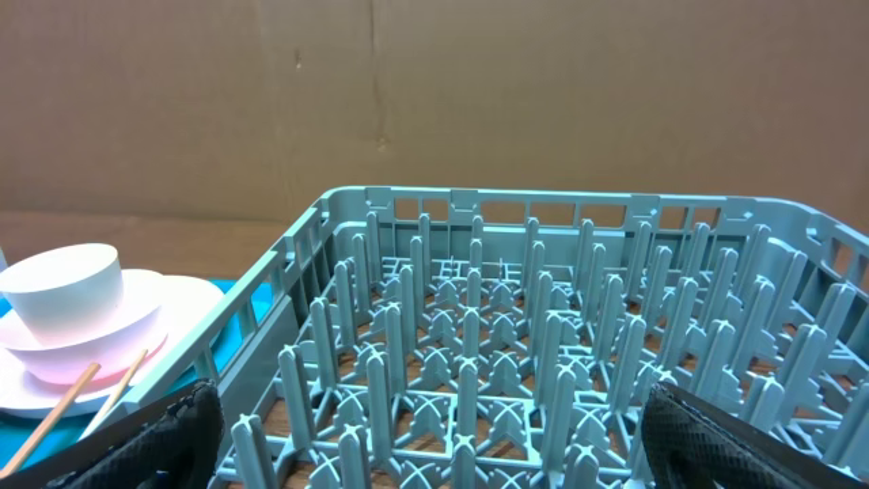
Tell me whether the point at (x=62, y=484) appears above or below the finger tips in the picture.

below

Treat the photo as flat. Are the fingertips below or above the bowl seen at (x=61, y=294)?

below

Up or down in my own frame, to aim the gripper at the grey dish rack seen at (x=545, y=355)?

down

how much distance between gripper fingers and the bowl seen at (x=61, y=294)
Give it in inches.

13.8 in

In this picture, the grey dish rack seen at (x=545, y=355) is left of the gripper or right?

right

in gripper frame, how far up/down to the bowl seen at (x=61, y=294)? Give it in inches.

3.7 in down

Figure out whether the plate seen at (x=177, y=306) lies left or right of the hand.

left

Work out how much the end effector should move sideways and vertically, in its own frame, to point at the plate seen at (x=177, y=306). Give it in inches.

9.6 in left, then 6.2 in down

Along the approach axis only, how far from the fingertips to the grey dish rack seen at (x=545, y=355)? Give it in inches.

6.7 in

